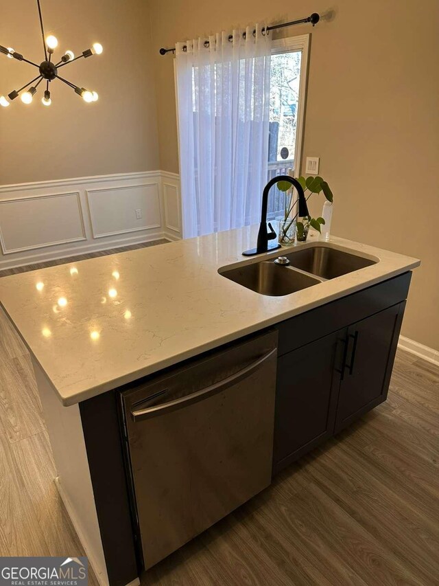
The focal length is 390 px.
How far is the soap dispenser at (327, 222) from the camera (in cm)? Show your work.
Opposite edges: (328, 201), (324, 240)
Actual size ≈ 20.8 cm
Size in the image = sqrt((328 - 324)^2 + (240 - 201)^2) = 39 px
Depth = focal length * actual size / size in the image = 390 * 20.8 / 39 = 208.0 cm
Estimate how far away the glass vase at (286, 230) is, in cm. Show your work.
Opposite edges: (287, 217), (286, 246)
Actual size ≈ 14.7 cm
Size in the image = sqrt((287 - 286)^2 + (246 - 217)^2) = 29 px
Depth = focal length * actual size / size in the image = 390 * 14.7 / 29 = 197.7 cm
